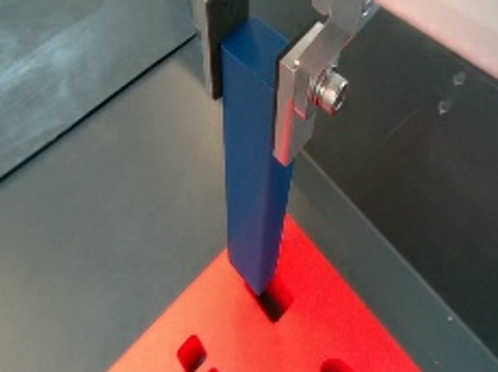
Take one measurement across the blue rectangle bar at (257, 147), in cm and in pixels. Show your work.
Actual size ~ 14.6 cm
Edges: (253, 20), (262, 288)
Size in the image = sqrt((262 - 253)**2 + (288 - 20)**2) = 268 px
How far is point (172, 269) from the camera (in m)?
0.337
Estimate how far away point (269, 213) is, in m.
0.178
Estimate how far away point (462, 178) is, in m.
0.263
